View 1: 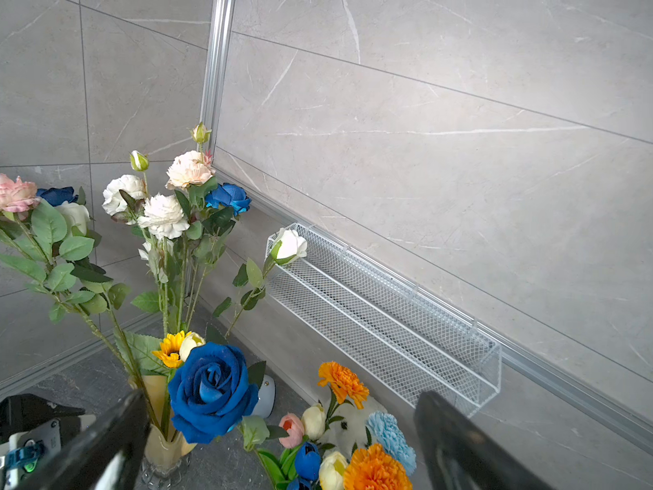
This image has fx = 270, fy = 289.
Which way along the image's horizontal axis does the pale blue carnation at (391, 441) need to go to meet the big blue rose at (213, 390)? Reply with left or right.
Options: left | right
left
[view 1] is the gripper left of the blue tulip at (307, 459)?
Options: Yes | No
Yes
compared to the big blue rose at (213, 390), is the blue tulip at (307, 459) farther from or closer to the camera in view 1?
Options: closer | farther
farther
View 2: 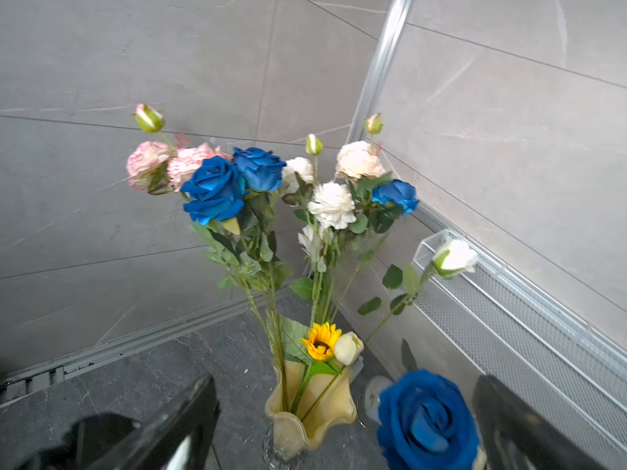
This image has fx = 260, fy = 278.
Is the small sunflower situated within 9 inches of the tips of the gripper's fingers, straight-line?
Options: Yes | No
No
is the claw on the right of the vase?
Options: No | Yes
Yes
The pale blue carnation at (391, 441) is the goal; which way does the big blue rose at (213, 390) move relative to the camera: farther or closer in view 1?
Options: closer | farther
farther
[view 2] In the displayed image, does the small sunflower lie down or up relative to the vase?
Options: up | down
up
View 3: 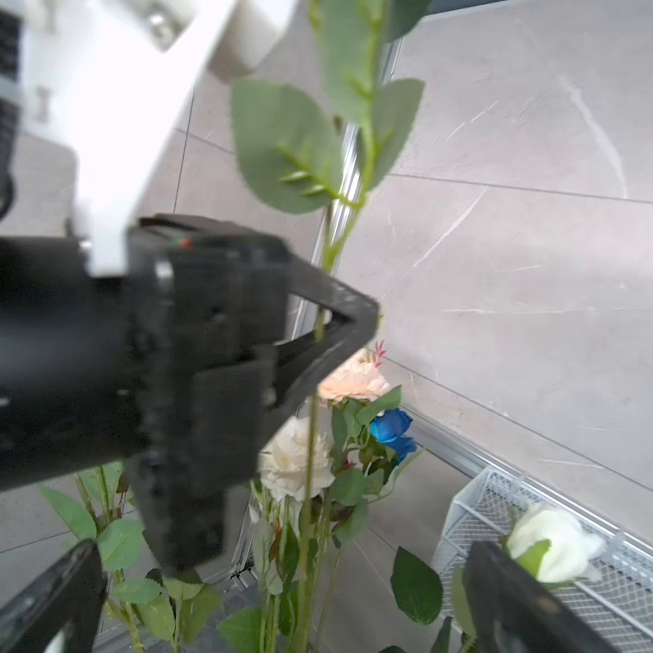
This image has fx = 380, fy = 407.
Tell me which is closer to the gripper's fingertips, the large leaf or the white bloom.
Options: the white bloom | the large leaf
the large leaf
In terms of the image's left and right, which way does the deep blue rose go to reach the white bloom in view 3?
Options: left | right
right
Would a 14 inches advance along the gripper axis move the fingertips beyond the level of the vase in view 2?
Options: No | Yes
Yes
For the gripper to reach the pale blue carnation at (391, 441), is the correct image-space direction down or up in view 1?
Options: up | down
down
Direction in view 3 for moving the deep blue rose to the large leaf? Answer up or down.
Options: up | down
up
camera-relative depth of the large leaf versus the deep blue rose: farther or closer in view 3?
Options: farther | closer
closer
